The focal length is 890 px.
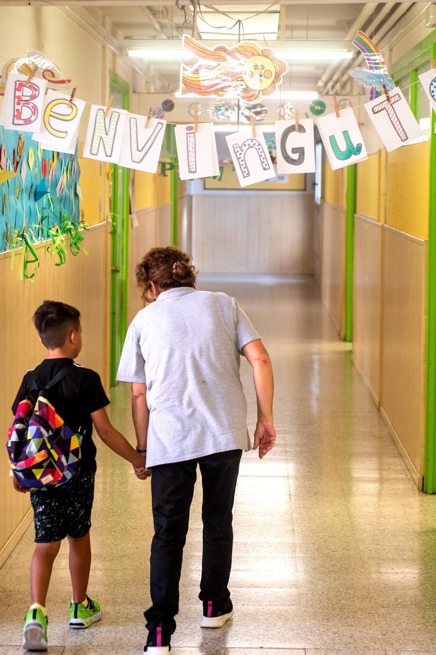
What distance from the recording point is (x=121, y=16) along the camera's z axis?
7381mm

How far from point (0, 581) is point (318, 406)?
152 inches

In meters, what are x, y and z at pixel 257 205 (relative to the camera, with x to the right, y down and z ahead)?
(0.81, -2.50, 18.22)

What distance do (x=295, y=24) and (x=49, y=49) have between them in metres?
2.94

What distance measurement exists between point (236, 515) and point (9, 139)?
7.53 ft

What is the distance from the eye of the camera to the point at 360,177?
9492 mm

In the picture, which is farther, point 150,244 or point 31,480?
point 150,244

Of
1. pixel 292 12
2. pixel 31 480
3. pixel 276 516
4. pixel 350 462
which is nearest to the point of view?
pixel 31 480

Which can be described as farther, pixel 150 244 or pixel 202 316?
pixel 150 244

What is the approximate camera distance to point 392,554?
432cm

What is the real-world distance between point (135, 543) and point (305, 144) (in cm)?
210

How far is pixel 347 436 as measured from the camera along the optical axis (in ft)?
21.3

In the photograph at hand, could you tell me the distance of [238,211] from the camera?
18.3 metres

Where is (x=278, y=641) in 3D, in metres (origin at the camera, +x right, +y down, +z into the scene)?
(0.23, 1.21, 3.44)

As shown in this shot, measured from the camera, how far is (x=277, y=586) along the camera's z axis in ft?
12.9

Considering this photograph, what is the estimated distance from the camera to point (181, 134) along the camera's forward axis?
3.99m

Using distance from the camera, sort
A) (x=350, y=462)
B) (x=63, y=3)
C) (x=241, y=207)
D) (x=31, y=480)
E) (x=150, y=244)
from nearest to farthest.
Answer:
(x=31, y=480) → (x=63, y=3) → (x=350, y=462) → (x=150, y=244) → (x=241, y=207)

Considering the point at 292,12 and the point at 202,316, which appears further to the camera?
the point at 292,12

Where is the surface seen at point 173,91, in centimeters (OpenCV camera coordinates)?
(-53, -283, 1065)

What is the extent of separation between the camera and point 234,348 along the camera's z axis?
3.32 metres

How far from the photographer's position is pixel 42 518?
3326 mm

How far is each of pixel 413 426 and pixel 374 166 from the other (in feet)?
10.9

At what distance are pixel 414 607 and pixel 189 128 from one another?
2302 mm
